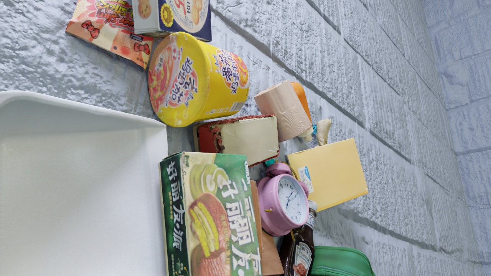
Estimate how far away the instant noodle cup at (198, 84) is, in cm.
55.2
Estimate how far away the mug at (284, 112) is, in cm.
72.8
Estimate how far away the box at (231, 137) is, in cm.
62.3
